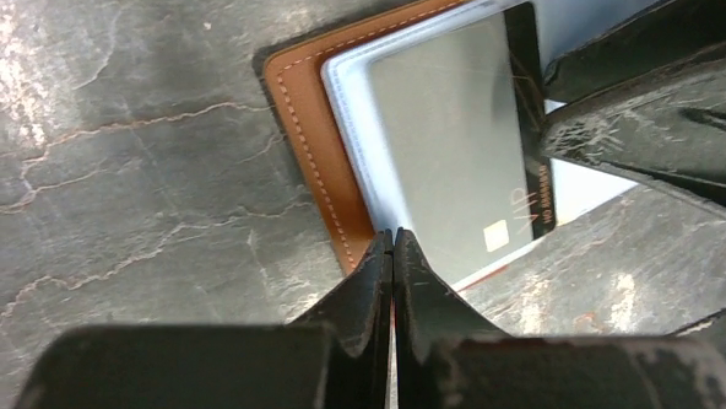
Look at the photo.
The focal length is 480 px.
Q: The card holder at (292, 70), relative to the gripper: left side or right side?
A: Left.
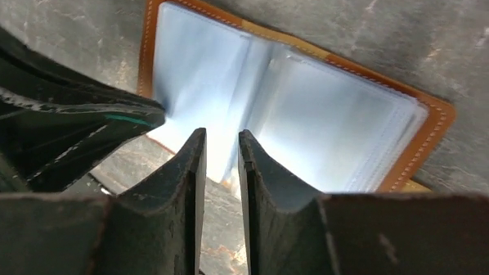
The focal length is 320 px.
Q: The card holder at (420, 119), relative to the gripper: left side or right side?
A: Right.
